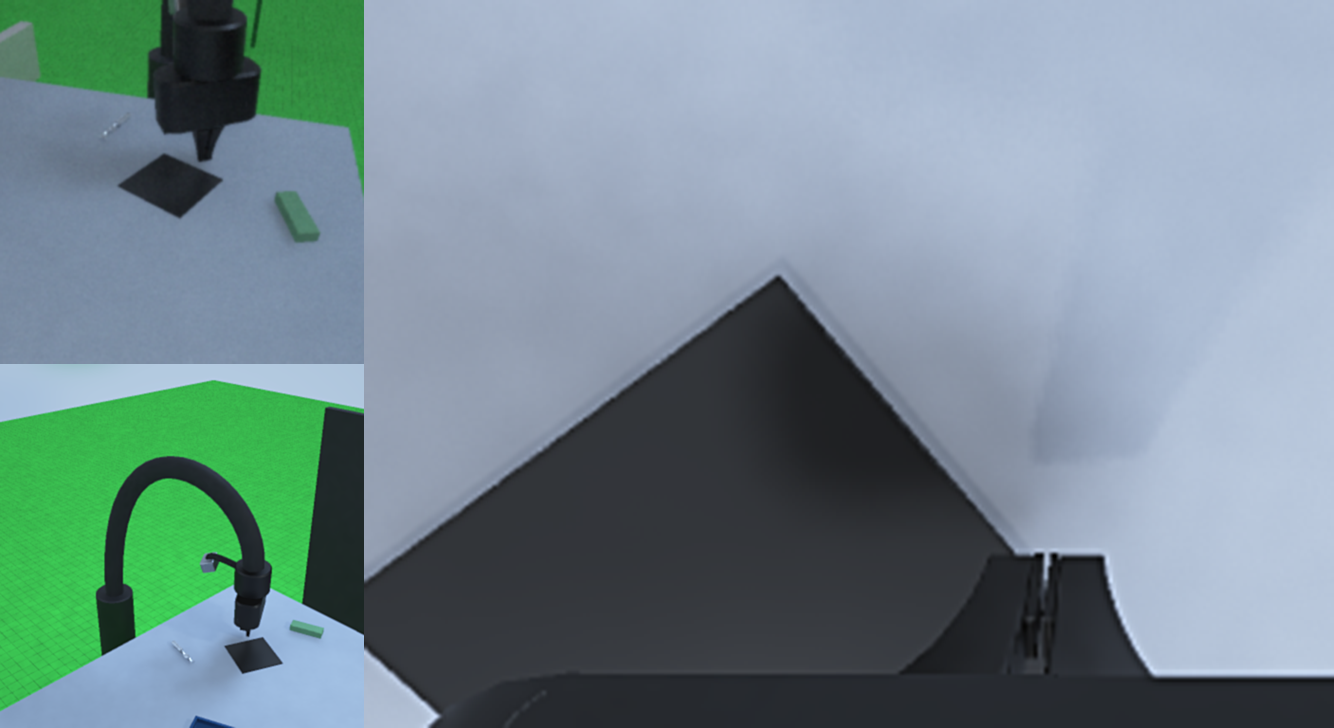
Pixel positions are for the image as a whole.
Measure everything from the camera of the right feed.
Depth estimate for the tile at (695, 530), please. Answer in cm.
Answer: approx. 19 centimeters
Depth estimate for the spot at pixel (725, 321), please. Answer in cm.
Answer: approx. 17 centimeters
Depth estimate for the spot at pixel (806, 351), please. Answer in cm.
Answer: approx. 17 centimeters
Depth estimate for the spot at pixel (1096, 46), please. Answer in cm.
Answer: approx. 15 centimeters
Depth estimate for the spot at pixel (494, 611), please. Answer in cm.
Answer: approx. 20 centimeters
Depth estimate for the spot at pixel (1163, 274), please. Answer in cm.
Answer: approx. 16 centimeters
